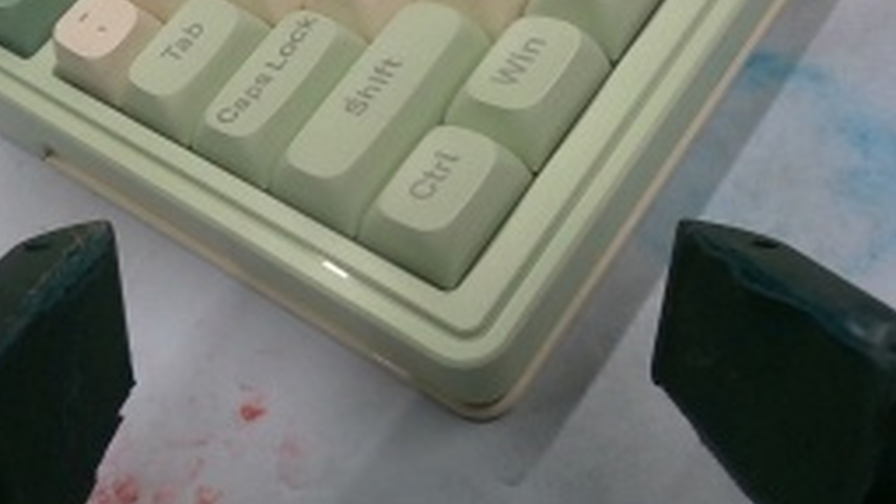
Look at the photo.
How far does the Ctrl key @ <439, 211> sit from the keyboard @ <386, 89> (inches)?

That's roughly 1.0 inches.

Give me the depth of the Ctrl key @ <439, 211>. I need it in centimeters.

Somewhere near 10.9 centimeters.

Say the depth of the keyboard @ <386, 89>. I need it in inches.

I'd estimate 4.7 inches.

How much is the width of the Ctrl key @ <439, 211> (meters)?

My estimate is 0.017 meters.

